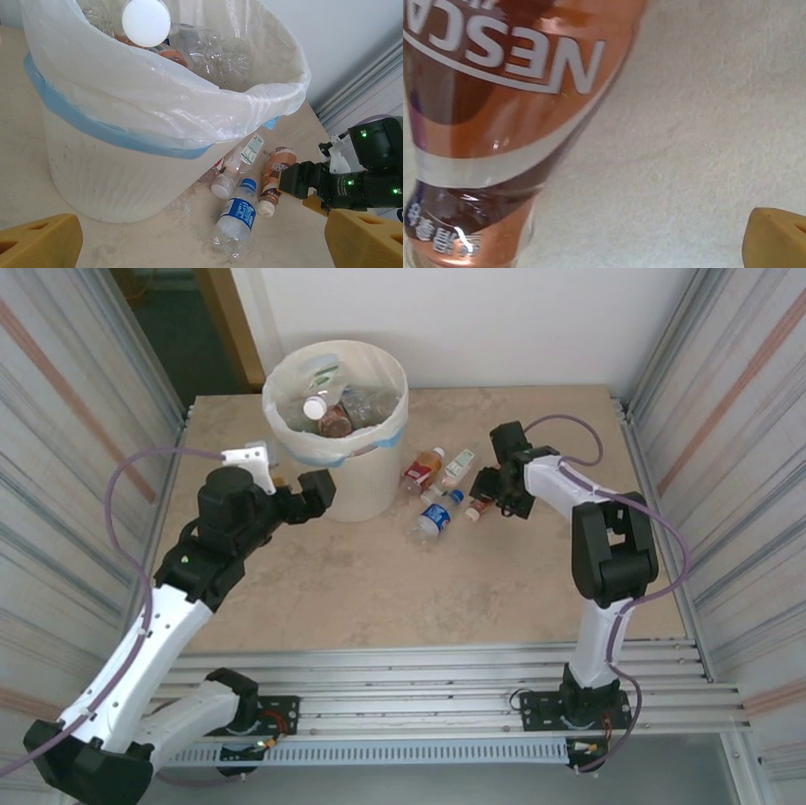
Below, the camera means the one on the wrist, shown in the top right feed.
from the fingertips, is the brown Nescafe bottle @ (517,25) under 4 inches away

yes

